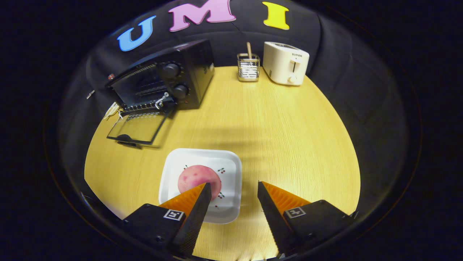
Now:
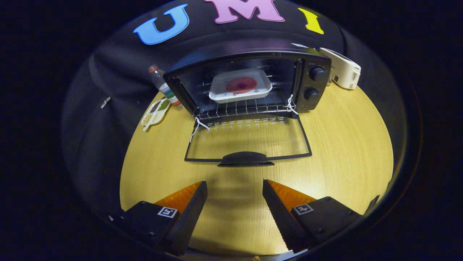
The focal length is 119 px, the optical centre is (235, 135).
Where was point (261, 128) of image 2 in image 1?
[151, 121]
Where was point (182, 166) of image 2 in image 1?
[112, 145]
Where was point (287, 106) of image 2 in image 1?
[160, 102]
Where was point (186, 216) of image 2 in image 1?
on the gripper
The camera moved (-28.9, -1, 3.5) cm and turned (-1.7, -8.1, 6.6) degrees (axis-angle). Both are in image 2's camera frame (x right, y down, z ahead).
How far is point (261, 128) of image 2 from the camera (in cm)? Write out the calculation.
Same point in image 1: (151, 121)
Lens distortion: too large to triangulate
Depth by eye ≈ 30.1 cm
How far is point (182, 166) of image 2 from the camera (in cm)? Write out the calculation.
Same point in image 1: (112, 145)
Lens distortion: too large to triangulate
Depth by eye ≈ 30.0 cm
